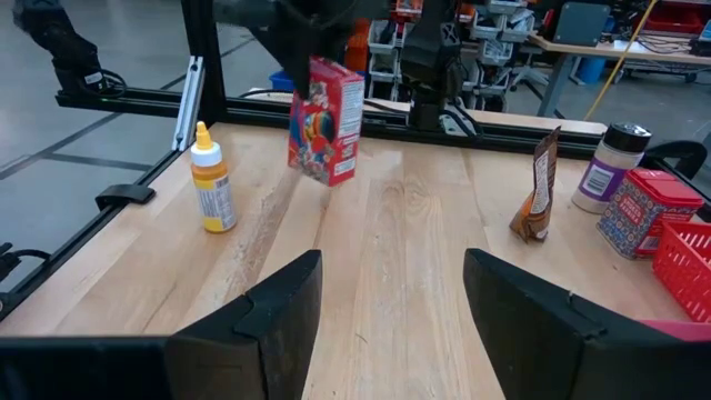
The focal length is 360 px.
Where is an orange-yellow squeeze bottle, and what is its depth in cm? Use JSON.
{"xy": [212, 183], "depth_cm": 35.2}
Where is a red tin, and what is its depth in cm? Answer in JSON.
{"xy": [647, 211], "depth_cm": 37.1}
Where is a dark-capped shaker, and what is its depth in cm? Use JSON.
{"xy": [608, 166], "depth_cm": 43.3}
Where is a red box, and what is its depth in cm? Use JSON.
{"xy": [324, 120], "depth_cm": 37.7}
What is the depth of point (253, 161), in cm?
51.9
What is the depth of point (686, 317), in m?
0.334
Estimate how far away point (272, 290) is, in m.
0.076
